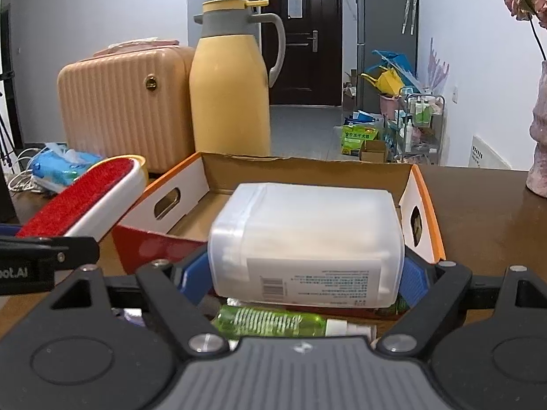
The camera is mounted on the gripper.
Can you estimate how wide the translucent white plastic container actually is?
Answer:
7 centimetres.
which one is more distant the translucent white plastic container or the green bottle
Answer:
The green bottle.
